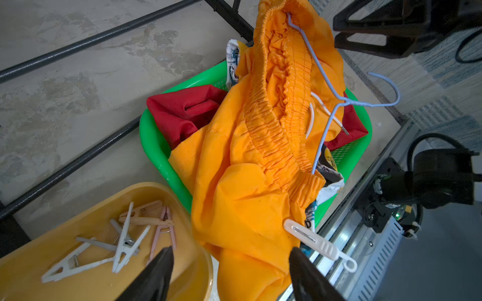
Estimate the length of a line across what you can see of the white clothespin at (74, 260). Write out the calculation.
True size ≈ 2.6 cm
Edge pixels: (71, 252), (78, 272)
Size in the image = √((78 - 71)² + (272 - 252)²) = 21 px
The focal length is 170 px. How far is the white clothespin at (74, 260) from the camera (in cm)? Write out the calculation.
Distance = focal length × true size / size in the image = 170 × 2.6 / 21 = 21.0 cm
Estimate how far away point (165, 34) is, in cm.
35.6
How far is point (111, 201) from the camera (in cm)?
20.0
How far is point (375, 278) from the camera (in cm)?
31.6
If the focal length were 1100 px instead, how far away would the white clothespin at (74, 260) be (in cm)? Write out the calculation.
Distance = focal length × true size / size in the image = 1100 × 2.6 / 21 = 136.2 cm
